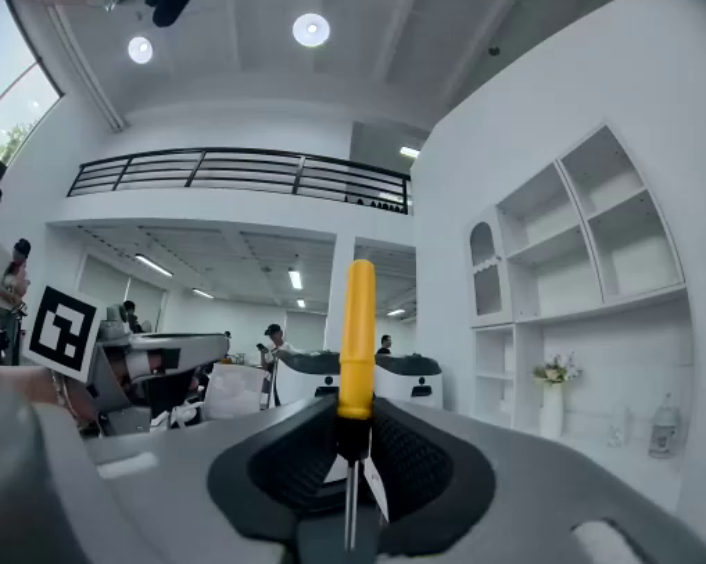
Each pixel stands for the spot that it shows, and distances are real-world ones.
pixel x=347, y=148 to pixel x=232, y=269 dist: 3.15 m
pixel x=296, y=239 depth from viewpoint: 2.84 m
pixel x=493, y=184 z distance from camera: 1.24 m
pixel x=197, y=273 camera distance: 4.28 m
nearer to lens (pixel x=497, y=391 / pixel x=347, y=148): Pixel x=497, y=391
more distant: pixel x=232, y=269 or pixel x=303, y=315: Pixel x=303, y=315
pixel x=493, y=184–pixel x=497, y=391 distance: 1.34 m
